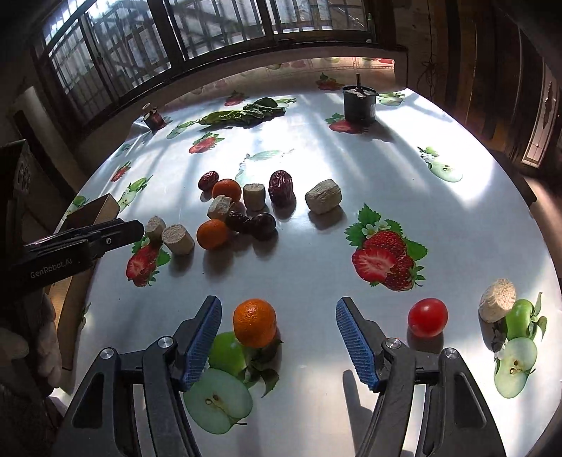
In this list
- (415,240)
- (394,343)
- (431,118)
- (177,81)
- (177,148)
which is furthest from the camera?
(177,81)

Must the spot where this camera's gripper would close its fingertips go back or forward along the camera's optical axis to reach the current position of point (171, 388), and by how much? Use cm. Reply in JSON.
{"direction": "back", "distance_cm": 7.9}

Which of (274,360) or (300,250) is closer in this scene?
(274,360)

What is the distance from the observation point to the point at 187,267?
0.206 metres

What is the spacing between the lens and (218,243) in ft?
0.639

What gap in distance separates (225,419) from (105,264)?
26.2cm

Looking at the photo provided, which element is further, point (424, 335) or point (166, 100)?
point (166, 100)

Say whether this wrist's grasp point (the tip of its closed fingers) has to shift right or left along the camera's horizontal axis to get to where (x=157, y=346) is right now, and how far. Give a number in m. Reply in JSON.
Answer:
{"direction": "left", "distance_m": 0.048}

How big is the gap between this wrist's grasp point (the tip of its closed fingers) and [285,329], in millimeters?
38

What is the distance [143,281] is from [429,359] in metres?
0.257

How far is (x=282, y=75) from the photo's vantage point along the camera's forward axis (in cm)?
46.4

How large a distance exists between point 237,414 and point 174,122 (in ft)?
2.324

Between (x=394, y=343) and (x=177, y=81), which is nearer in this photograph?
(x=394, y=343)

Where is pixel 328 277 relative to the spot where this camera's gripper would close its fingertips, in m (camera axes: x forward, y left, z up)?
(0.042, -0.040, 0.008)

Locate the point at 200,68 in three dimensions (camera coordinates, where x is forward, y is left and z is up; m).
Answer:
(0.889, 0.446, 1.010)

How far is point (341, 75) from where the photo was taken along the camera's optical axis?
0.436 meters

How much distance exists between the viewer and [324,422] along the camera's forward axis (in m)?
0.107

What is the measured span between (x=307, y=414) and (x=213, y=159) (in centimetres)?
34.8

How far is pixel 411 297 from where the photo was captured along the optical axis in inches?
5.66

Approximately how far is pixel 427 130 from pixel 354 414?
0.389 m

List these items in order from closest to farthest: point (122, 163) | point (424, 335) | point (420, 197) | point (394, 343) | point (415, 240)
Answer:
1. point (394, 343)
2. point (424, 335)
3. point (415, 240)
4. point (420, 197)
5. point (122, 163)

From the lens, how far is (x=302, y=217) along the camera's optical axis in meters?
0.213

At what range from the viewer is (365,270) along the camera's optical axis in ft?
0.547

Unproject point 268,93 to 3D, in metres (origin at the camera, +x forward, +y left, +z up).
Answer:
(0.486, 0.026, 0.406)

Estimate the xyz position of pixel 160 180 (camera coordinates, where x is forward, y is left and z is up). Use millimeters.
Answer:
(321, 200, 106)

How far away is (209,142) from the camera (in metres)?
0.362

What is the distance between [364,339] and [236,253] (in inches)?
5.92
